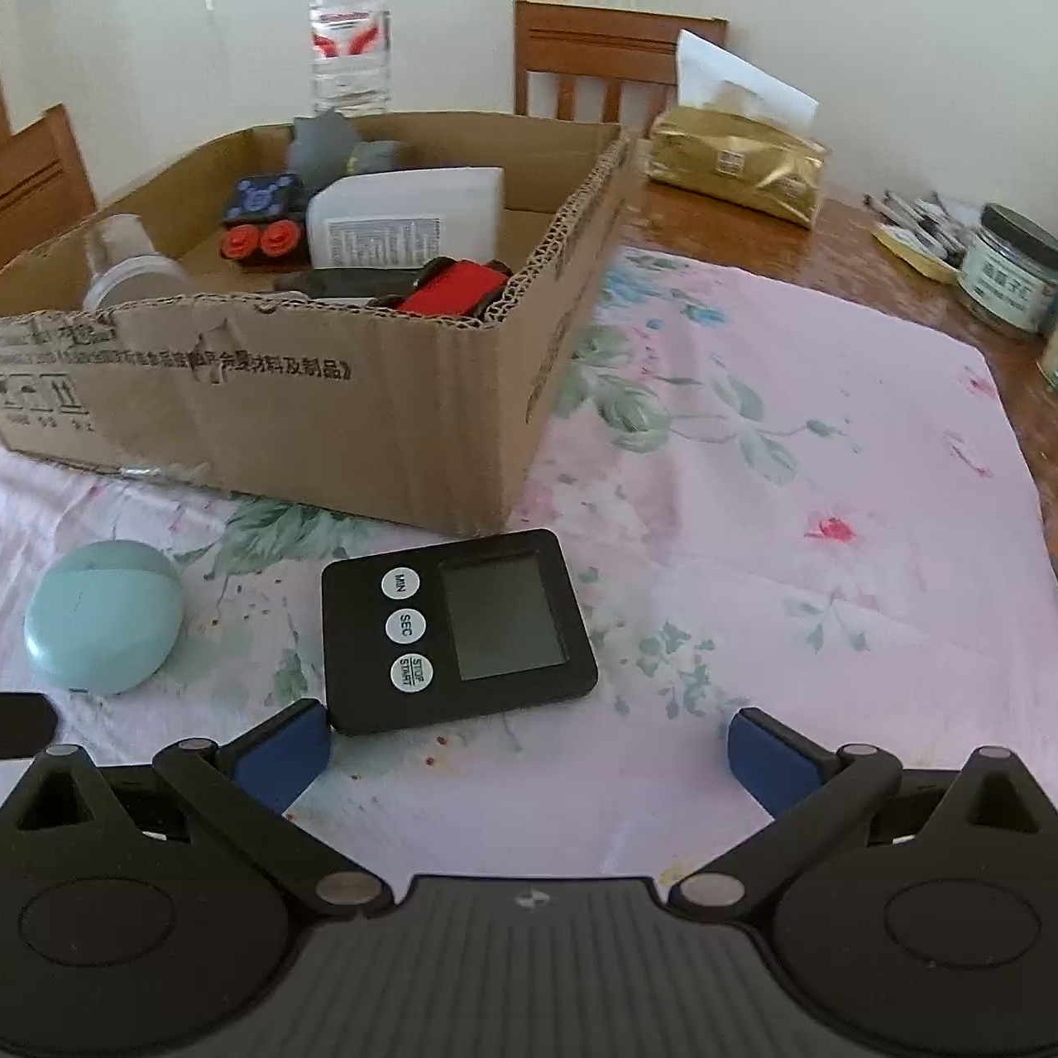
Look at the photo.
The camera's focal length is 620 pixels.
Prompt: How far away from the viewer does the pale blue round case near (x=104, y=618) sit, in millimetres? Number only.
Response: 139

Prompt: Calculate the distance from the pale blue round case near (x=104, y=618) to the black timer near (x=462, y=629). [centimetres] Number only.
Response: 10.1

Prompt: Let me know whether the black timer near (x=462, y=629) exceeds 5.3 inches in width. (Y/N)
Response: N

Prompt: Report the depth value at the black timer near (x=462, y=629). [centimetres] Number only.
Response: 15.9

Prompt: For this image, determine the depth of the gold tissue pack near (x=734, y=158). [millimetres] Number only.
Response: 350

